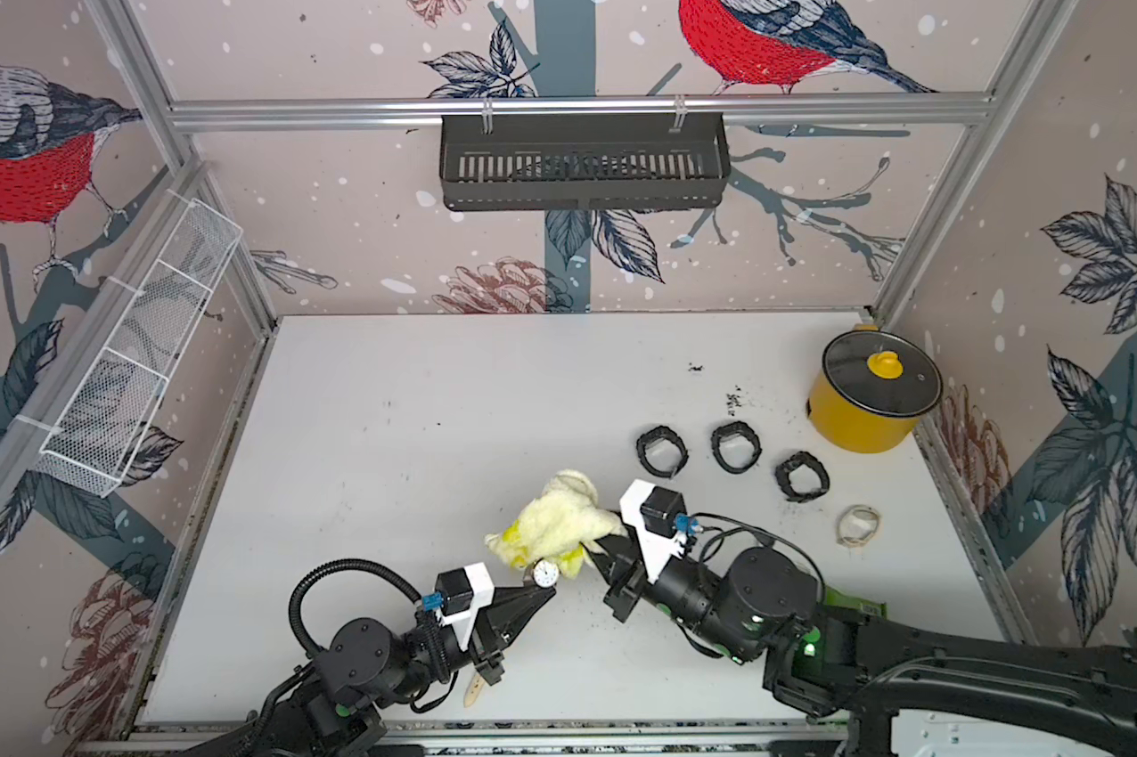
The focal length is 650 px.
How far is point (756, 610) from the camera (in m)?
0.494
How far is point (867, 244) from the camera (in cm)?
116.4
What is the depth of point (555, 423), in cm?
107.4
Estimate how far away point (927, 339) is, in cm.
113.0
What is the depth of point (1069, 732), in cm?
45.4
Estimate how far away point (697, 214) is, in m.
1.120
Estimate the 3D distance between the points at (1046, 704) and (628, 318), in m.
0.890
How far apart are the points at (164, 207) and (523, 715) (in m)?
0.825
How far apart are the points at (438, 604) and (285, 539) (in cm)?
47.0
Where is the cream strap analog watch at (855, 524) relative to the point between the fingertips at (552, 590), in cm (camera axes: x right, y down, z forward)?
45.4, -0.6, 27.4
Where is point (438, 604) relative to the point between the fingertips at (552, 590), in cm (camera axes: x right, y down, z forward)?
-10.5, -2.1, -9.7
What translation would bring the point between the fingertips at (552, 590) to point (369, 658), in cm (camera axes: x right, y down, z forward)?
-16.5, 2.3, -11.1
